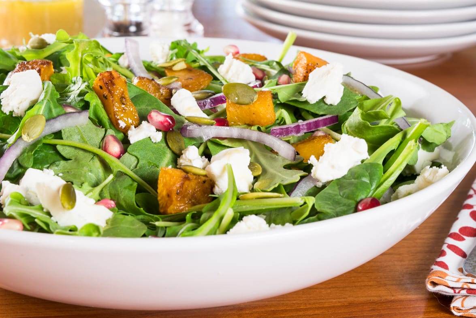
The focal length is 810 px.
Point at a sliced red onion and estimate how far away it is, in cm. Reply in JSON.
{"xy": [241, 135], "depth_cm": 33.3}
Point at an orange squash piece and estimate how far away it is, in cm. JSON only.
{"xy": [116, 100], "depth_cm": 33.1}
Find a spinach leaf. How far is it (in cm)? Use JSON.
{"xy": [348, 190], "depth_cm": 30.3}
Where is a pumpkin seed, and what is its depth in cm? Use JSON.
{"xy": [260, 195], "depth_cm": 29.5}
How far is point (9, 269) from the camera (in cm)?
25.6
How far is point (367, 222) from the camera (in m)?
0.27
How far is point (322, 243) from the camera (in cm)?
26.1
